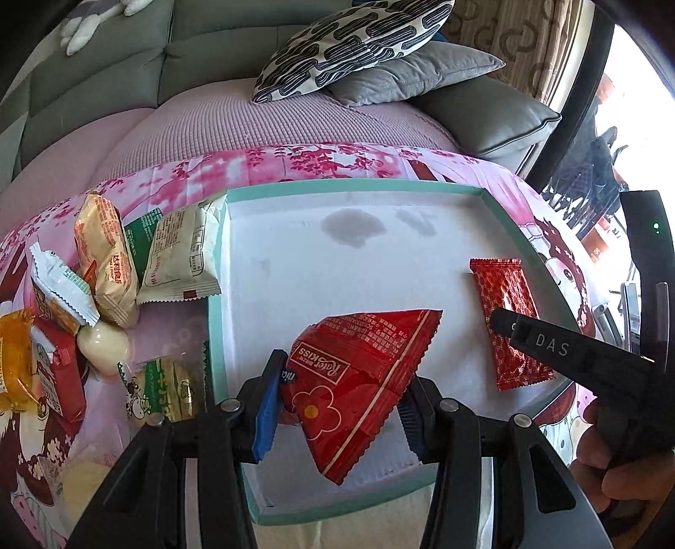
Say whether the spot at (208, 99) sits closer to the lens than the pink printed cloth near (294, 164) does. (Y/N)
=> N
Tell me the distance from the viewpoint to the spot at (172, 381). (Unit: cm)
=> I'd say 11.5cm.
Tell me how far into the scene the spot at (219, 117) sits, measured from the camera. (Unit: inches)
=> It's about 13.1in away.
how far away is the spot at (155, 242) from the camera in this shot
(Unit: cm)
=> Looks like 14.5cm.
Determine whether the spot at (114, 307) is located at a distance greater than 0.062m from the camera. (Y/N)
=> Y
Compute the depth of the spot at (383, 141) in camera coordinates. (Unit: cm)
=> Estimated at 35.6cm.
